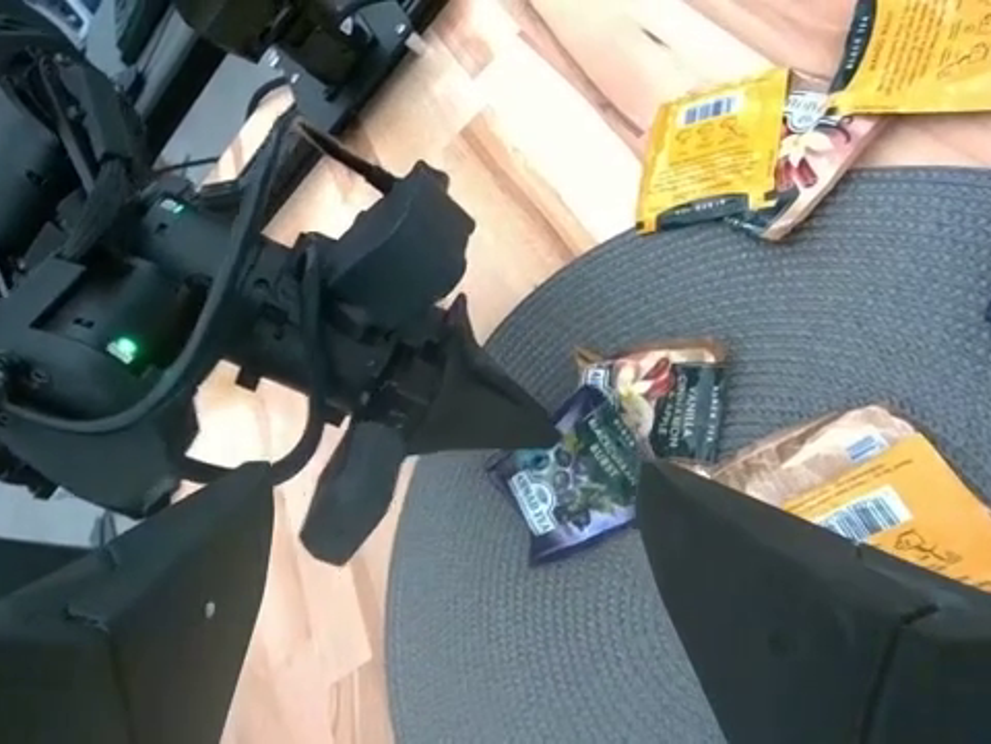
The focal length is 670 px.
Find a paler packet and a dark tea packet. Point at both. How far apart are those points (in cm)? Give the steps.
Paler packet: at (828, 137), depth ≈ 27.7 cm
Dark tea packet: at (572, 482), depth ≈ 31.7 cm
Gap in the image plane ≈ 17.9 cm
Depth gap = 31.7 − 27.7 = 4.0 cm
Straight-line distance = √(gap in the image plane² + depth gap²) = √(17.9² + 4.0²) = 18.3 cm
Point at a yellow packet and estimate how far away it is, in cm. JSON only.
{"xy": [715, 141], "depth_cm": 31.3}
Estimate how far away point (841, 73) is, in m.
0.28
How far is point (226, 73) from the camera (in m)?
0.83
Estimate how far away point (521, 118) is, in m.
0.43
